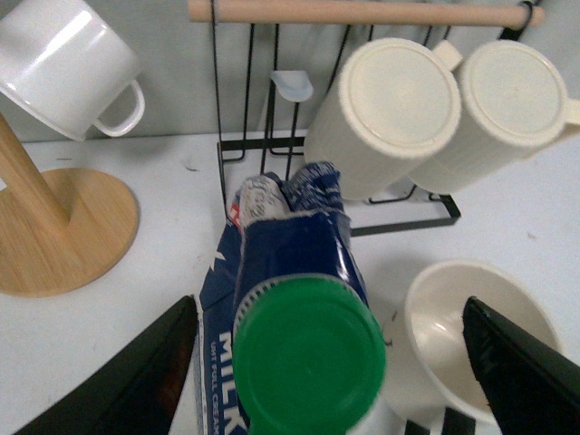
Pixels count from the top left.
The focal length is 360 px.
Operator: From the jaws, how far left or right is the wooden stand at [54, 227]?
Options: left 0.190 meters | right 0.190 meters
Robot: left 0.190 meters
Operator: From the jaws, how far left or right is the small white mug at [68, 68]?
Options: left 0.129 meters | right 0.129 meters
Robot: left 0.129 meters
Operator: Would the hand remain short of the small white mug at [68, 68] following a 0.2 meters forward move along its axis?
Options: No | Yes
Robot: No
Operator: Question for the scene: gripper goes 0.4 meters ahead in its facing direction — is the wooden stand at [54, 227] still beyond it?
Options: Yes | No
Robot: No
